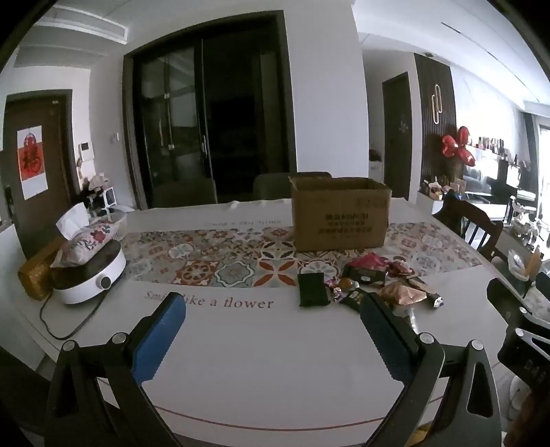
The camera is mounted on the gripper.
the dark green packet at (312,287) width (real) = 5 centimetres.
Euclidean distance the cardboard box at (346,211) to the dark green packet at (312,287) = 19 centimetres.
